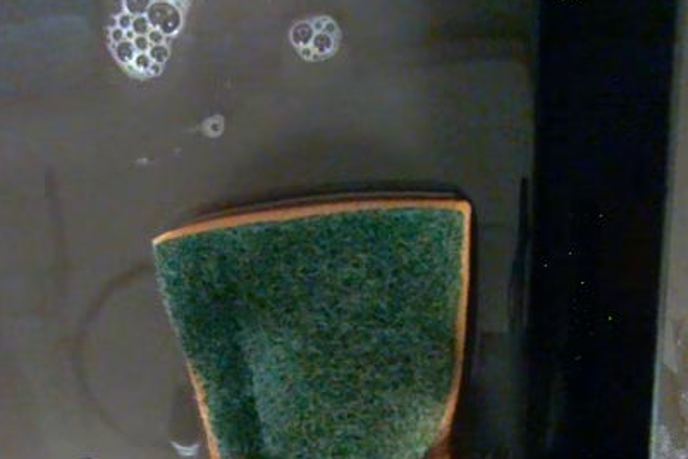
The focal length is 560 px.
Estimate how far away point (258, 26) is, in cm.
11.5
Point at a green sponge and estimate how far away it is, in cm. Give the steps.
Pixel: (313, 289)
Edges: (198, 398), (454, 398)
Size in pixels = 454 - 198 = 256 px
Actual size ~ 4.7 cm
Distance from the camera = focal length * actual size / size in pixels = 560 * 4.7 / 256 = 10.3 cm
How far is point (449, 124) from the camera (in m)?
0.11
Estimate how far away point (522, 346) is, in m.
0.12
